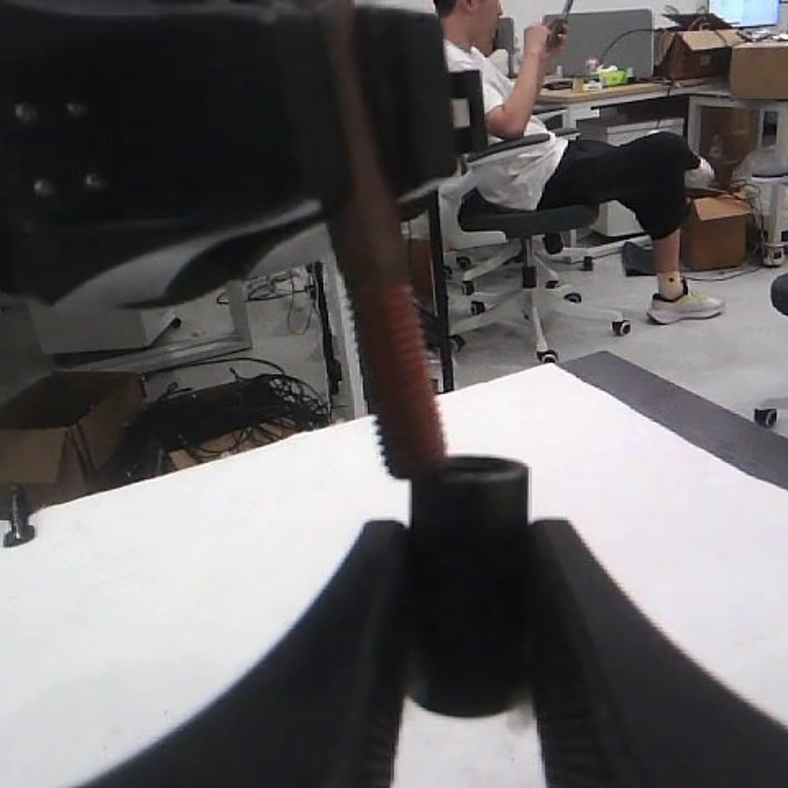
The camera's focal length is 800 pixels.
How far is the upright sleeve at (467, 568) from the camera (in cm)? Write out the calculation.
True span: about 3.4 cm
Edges: (467, 455), (467, 716)
Span in pixels = 716 - 455 = 261 px
Depth = focal length * true span / span in pixels = 800 * 3.4 / 261 = 10.4 cm
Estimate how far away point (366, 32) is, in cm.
9.9
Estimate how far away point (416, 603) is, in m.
0.109
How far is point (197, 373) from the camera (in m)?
2.813
